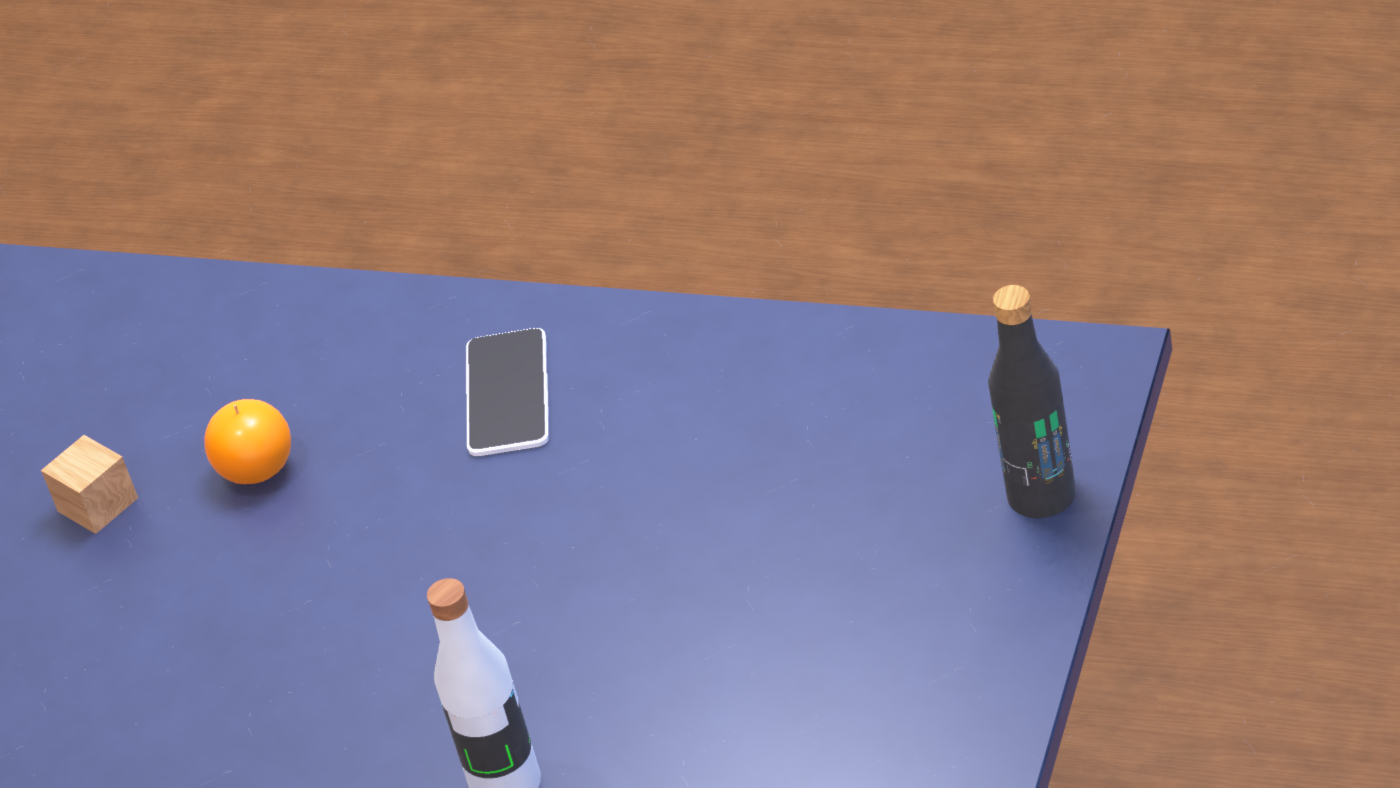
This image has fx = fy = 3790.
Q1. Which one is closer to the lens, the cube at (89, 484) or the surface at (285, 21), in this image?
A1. The cube at (89, 484).

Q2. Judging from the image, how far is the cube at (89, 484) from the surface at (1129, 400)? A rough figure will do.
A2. 93 cm.

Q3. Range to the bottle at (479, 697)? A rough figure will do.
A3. 302 cm.

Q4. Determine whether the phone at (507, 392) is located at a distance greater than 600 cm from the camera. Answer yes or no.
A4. No.

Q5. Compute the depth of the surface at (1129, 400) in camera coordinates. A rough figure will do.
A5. 333 cm.

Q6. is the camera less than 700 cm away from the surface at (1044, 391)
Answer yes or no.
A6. Yes.

